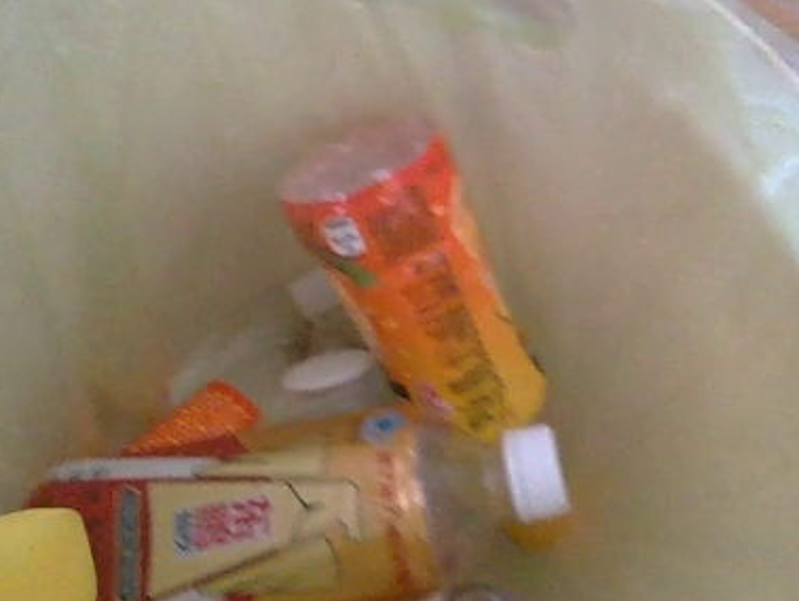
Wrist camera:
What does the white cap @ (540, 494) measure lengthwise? Maybe 0.030 m.
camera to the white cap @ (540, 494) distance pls About 0.276 m from the camera.
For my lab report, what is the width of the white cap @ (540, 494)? Maybe 0.018 m.
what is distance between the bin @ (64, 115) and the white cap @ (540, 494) The distance is about 0.187 m.
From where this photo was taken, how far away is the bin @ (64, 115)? That's 0.231 m.
